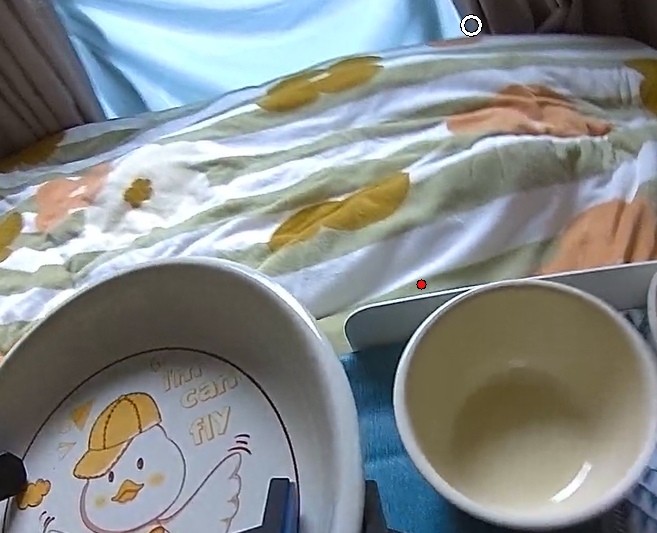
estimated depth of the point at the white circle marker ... 117.4 centimetres
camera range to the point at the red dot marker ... 53.6 centimetres
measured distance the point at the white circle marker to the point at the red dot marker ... 100.2 centimetres
